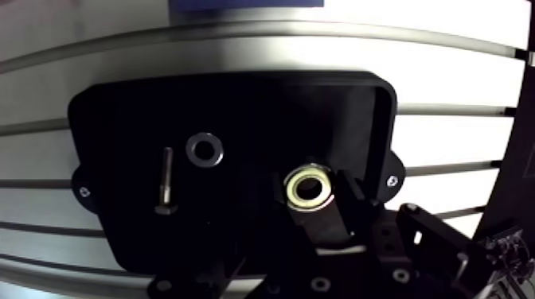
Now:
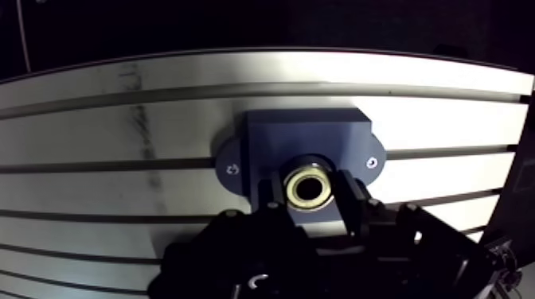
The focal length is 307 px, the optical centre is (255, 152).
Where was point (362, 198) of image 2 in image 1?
on the gripper
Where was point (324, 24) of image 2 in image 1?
out of view
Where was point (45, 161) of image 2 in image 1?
out of view
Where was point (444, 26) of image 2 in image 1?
out of view
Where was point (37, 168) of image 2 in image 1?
out of view
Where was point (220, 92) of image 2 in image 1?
out of view
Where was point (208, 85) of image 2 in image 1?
out of view
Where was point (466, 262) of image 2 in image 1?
on the gripper
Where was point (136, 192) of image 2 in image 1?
[56, 12]
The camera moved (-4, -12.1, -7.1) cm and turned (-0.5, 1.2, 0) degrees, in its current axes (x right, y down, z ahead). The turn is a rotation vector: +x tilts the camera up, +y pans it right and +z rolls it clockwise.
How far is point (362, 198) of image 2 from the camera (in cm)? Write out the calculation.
Same point in image 1: it moves with the camera, so can't triangulate
Depth ≈ 14.0 cm
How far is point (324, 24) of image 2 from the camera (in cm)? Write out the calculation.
Same point in image 1: out of view, so can't triangulate
Depth ≈ 17.2 cm
